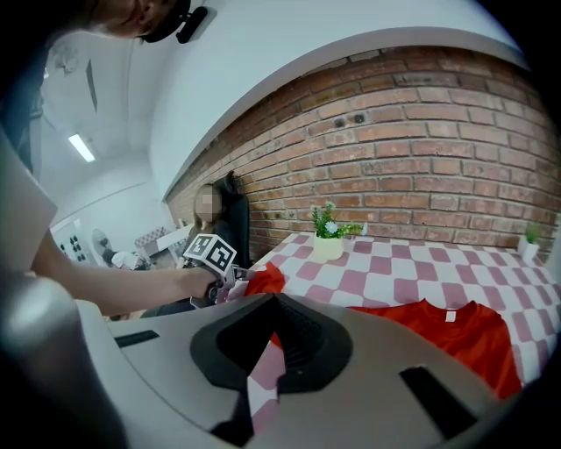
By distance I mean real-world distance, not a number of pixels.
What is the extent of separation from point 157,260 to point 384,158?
13.924ft

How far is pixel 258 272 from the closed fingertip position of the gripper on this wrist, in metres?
0.31

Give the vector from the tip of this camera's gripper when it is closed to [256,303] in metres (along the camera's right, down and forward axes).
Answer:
(-0.009, 0.004, -0.013)

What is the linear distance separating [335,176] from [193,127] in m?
0.95

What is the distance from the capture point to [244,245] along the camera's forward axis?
77.1 centimetres

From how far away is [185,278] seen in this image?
220 mm

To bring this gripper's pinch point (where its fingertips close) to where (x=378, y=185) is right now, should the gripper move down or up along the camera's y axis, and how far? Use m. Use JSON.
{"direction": "up", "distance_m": 0.205}

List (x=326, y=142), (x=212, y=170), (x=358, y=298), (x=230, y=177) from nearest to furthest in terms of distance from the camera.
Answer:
(x=358, y=298) → (x=326, y=142) → (x=230, y=177) → (x=212, y=170)

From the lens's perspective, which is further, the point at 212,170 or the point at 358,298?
the point at 212,170

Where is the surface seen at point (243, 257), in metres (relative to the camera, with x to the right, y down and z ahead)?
(-0.200, 0.170, 0.772)

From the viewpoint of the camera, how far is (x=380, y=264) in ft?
1.07

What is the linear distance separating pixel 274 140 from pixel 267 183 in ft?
0.72

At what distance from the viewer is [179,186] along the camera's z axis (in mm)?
1699

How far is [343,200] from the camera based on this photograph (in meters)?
0.48

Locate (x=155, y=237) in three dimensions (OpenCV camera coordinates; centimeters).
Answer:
(-305.3, 20.4, 265.7)

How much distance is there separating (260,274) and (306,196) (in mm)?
387

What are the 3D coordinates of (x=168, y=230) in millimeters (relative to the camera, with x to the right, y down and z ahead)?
(-2850, 29, 2941)

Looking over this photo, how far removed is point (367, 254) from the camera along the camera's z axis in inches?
15.07

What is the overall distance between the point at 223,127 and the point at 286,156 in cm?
43.8

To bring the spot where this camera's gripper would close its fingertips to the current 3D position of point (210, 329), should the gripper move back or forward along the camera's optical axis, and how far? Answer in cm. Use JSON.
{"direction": "back", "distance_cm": 5.7}

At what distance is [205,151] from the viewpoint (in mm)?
922

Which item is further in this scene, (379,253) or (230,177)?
(230,177)

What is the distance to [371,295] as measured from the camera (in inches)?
9.84

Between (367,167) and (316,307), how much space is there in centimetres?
49.3

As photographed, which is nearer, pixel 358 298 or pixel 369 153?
pixel 358 298

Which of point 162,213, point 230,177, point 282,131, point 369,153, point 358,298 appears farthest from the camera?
point 162,213

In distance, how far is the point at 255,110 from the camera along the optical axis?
52.6 centimetres
